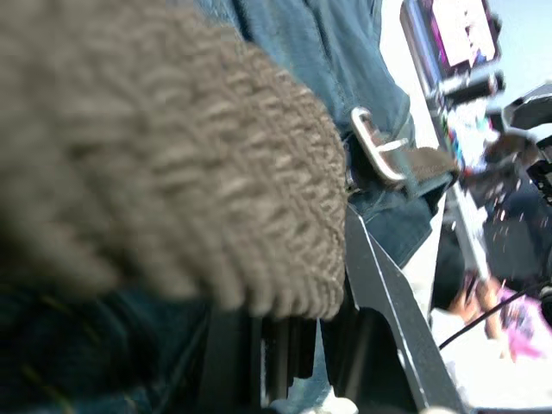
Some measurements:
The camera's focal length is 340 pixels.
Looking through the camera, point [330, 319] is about 6.6cm away.
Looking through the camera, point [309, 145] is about 6.7cm away.
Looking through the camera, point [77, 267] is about 4.9cm away.
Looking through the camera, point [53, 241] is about 4.7cm away.
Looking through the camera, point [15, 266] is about 5.4cm away.
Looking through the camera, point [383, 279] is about 6.5cm away.
